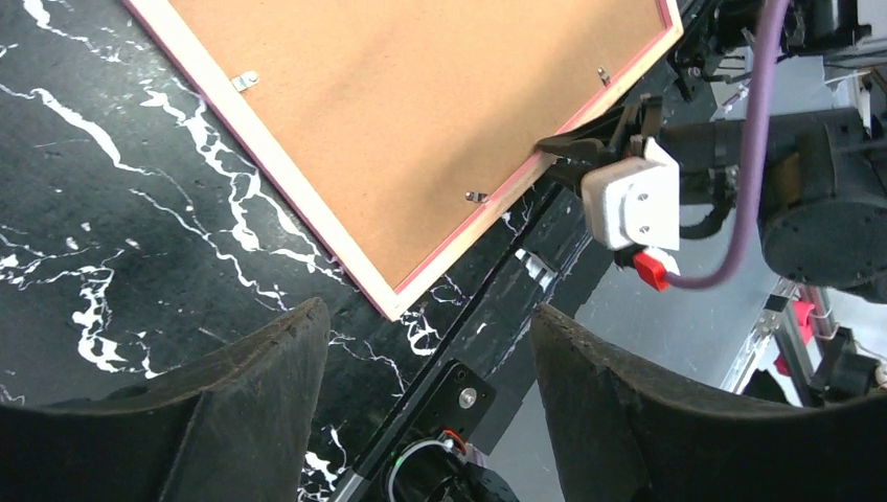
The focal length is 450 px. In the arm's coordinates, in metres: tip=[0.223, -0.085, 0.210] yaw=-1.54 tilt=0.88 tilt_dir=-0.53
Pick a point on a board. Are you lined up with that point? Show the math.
Board: pixel (392, 117)
Spot straight below the gripper: (278, 239)
Offset right in the picture ~ 0.084 m
Offset up in the picture ~ 0.085 m
Picture right, in the arm's axes = (cos(yaw), sin(yaw)) = (cos(-1.54), sin(-1.54)) = (0.031, -1.000)
Picture up, in the arm's axes = (-sin(yaw), cos(yaw)) = (1.000, 0.031)
Move = offset right * picture right + offset up * picture up = 0.084 * (0.031, -1.000) + 0.085 * (1.000, 0.031) = (0.088, -0.081) m
Goal = tip + move = (0.223, -0.085) + (0.088, -0.081) = (0.311, -0.166) m
Length of the move = sqrt(0.088**2 + (-0.081)**2) = 0.120 m
Lined up (within 0.02 m)? 0.120 >= 0.02, so no
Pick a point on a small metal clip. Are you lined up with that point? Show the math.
Small metal clip: pixel (245, 81)
Spot straight below the gripper: (278, 239)
Offset right in the picture ~ -0.017 m
Offset up in the picture ~ 0.101 m
Picture right, in the arm's axes = (cos(yaw), sin(yaw)) = (cos(-1.54), sin(-1.54)) = (0.031, -1.000)
Picture up, in the arm's axes = (-sin(yaw), cos(yaw)) = (1.000, 0.031)
Move = offset right * picture right + offset up * picture up = -0.017 * (0.031, -1.000) + 0.101 * (1.000, 0.031) = (0.100, 0.020) m
Goal = tip + move = (0.223, -0.085) + (0.100, 0.020) = (0.323, -0.065) m
Length of the move = sqrt(0.100**2 + 0.020**2) = 0.102 m
Lined up (within 0.02 m)? 0.102 >= 0.02, so no
